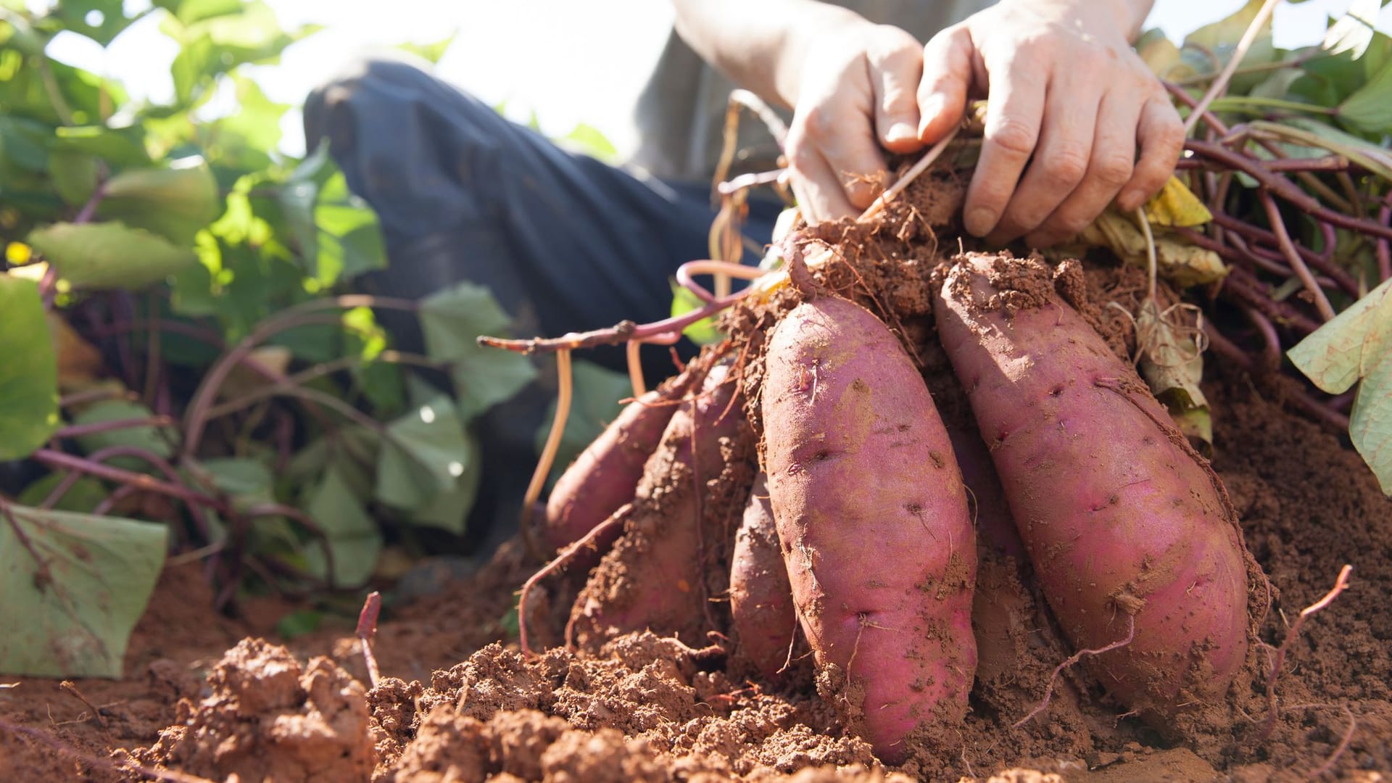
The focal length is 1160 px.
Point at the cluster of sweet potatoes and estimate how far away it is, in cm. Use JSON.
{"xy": [908, 513], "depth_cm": 39.0}
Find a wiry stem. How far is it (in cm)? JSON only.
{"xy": [547, 450], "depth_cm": 53.4}
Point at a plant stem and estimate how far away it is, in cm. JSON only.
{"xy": [615, 333], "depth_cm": 46.9}
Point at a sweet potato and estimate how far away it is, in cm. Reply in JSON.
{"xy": [1098, 489], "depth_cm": 38.9}
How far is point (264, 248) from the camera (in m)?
0.813
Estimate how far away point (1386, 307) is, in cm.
43.7
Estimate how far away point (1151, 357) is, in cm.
44.6
